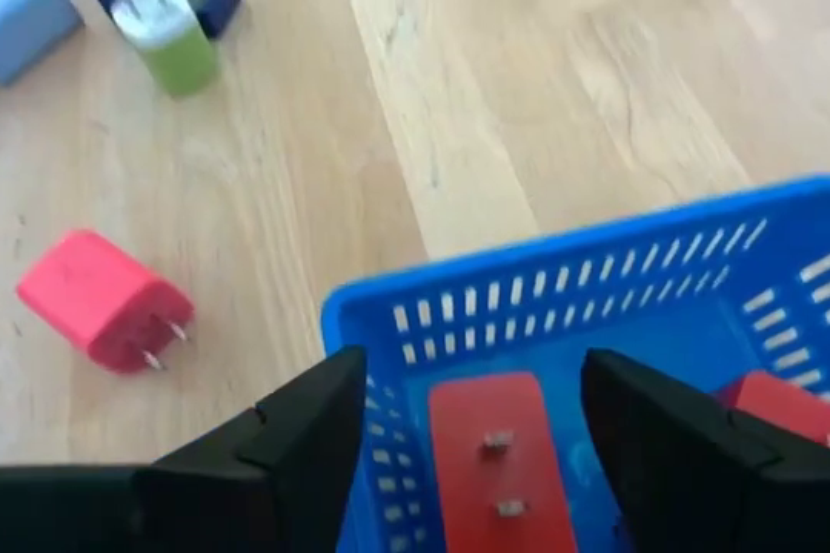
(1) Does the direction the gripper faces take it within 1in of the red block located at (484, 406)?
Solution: Yes
